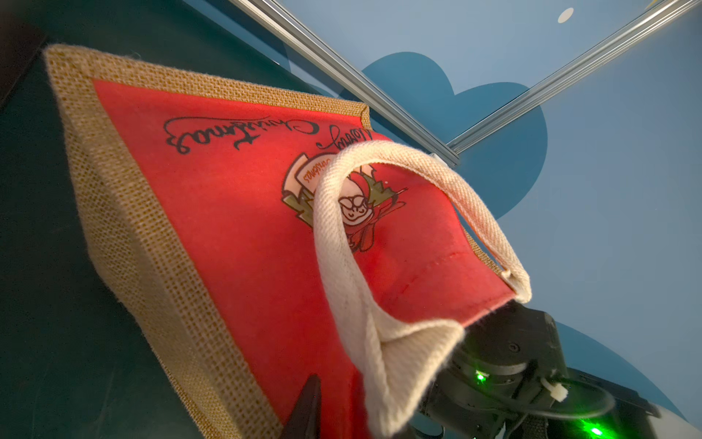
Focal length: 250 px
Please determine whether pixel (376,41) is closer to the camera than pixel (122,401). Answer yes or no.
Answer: No
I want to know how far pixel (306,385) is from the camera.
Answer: 84 mm
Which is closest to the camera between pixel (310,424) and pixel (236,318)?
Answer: Pixel (310,424)
